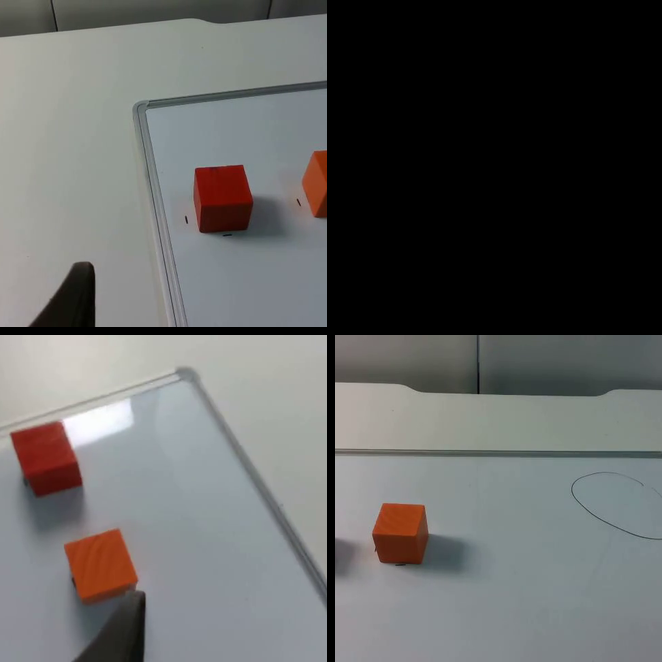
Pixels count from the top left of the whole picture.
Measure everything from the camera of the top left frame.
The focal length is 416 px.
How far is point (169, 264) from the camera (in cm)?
43.0
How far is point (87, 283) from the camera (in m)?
0.098
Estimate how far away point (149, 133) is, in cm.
55.7
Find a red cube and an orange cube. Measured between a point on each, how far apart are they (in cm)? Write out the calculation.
Red cube: at (222, 197), depth: about 41.1 cm
Orange cube: at (318, 183), depth: about 43.1 cm
Difference across the image: about 10.3 cm
Depth difference = 43.1 - 41.1 = 2.0 cm
Distance = sqrt(difference across the image^2 + depth difference^2) = sqrt(10.3^2 + 2.0^2) = 10.5 cm
